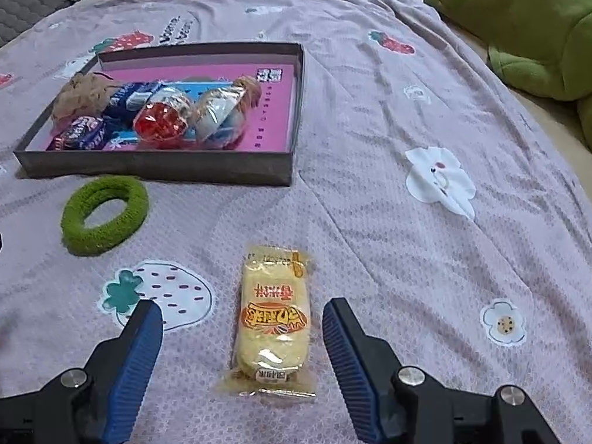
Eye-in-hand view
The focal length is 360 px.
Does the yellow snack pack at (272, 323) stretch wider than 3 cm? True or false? True
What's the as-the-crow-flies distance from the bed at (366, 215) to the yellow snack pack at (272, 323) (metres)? 0.126 m
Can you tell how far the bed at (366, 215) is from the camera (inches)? 10.6 in
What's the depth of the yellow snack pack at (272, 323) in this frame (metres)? 0.191 m
